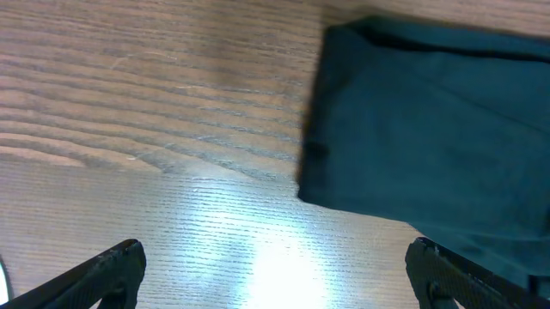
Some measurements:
**For the black garment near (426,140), what's the left/right correction for the gripper in centimetres?**
12.7cm to the right

**I need the approach-axis distance from the fingertips to the black garment. I need it in centimetres.**
about 14.5cm

